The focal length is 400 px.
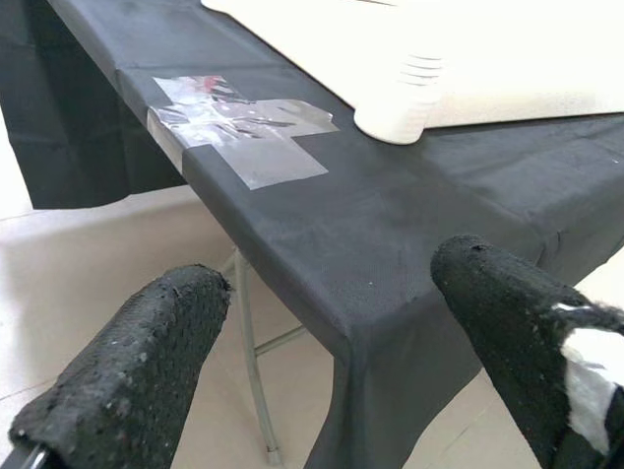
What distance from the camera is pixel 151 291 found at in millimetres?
78

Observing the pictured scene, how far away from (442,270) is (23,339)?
1.02 m

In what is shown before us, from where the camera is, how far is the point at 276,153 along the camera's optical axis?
0.29 m

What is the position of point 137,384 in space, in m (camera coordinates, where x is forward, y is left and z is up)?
(0.061, 0.027, -0.023)

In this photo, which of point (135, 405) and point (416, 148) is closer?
point (135, 405)

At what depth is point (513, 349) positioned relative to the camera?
0.07 metres

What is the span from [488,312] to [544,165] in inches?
13.60

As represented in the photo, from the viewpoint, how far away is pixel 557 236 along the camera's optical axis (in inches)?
11.29

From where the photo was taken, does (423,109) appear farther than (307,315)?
Yes

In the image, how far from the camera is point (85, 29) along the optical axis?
1.444 ft

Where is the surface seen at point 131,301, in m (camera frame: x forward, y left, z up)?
(0.075, 0.034, -0.013)

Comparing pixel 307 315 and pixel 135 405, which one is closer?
pixel 135 405

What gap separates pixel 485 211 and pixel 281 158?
15.1 cm

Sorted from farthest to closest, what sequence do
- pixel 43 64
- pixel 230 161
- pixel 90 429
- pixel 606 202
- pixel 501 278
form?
pixel 43 64
pixel 606 202
pixel 230 161
pixel 501 278
pixel 90 429

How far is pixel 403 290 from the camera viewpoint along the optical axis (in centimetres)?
20.7

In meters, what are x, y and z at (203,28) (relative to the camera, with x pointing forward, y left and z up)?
(0.491, 0.135, 0.254)

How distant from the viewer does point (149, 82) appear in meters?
0.35

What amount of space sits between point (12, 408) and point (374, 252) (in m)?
0.86

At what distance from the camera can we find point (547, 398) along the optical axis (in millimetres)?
65

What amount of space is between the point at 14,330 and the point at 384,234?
3.132ft

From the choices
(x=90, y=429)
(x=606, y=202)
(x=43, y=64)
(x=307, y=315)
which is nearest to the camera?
(x=90, y=429)

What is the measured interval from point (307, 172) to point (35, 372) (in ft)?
2.75

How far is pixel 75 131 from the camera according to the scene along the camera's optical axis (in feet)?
2.87
